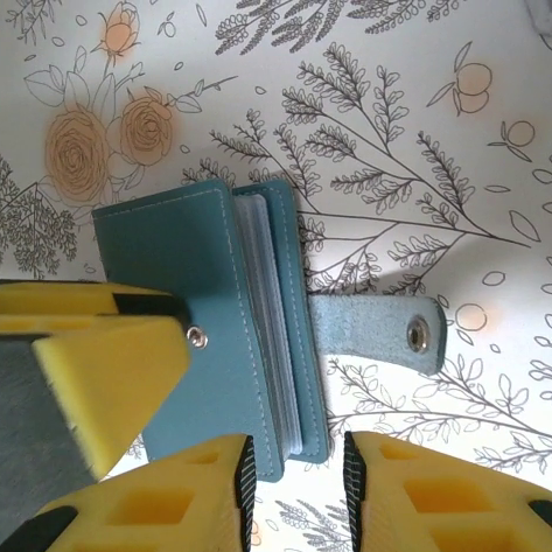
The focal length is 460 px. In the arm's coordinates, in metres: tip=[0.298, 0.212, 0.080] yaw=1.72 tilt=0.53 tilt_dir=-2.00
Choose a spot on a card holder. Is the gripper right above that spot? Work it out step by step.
Card holder: at (203, 316)
Going straight down, the gripper lands at: (383, 358)
Offset right in the image ≈ -0.058 m
Offset up in the image ≈ 0.013 m
Image right, in the arm's axes = (cos(yaw), sin(yaw)) = (cos(1.72), sin(1.72)) = (-0.149, 0.989)
Image up, in the arm's axes = (-sin(yaw), cos(yaw)) = (-0.989, -0.149)
Move = offset right × image right + offset up × image up = -0.058 × (-0.149, 0.989) + 0.013 × (-0.989, -0.149) = (-0.004, -0.059) m
Target = tip + move = (0.298, 0.212) + (-0.004, -0.059) = (0.294, 0.153) m
Length of the move = √((-0.004)² + (-0.059)²) = 0.059 m
Lined up (within 0.02 m)? 0.059 ≥ 0.02, so no
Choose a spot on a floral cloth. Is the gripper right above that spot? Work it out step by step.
Floral cloth: at (477, 175)
Going straight down, the gripper lands at: (383, 358)
Offset right in the image ≈ 0.027 m
Offset up in the image ≈ 0.059 m
Image right, in the arm's axes = (cos(yaw), sin(yaw)) = (cos(1.72), sin(1.72)) = (-0.149, 0.989)
Image up, in the arm's axes = (-sin(yaw), cos(yaw)) = (-0.989, -0.149)
Move = offset right × image right + offset up × image up = 0.027 × (-0.149, 0.989) + 0.059 × (-0.989, -0.149) = (-0.062, 0.018) m
Target = tip + move = (0.298, 0.212) + (-0.062, 0.018) = (0.236, 0.230) m
Length of the move = √((-0.062)² + 0.018²) = 0.065 m
Lined up (within 0.02 m)? 0.065 ≥ 0.02, so no
